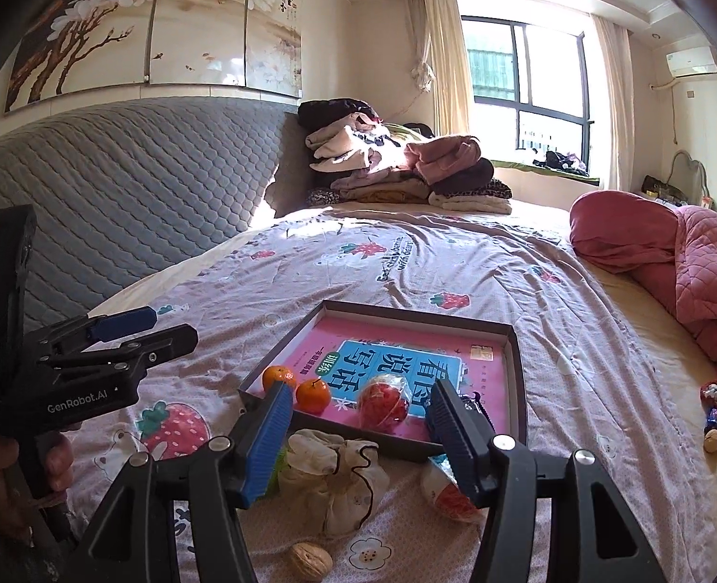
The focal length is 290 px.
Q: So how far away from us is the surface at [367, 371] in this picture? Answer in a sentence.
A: It's about 35.5cm away.
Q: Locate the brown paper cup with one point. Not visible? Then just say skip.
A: skip
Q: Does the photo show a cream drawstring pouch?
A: yes
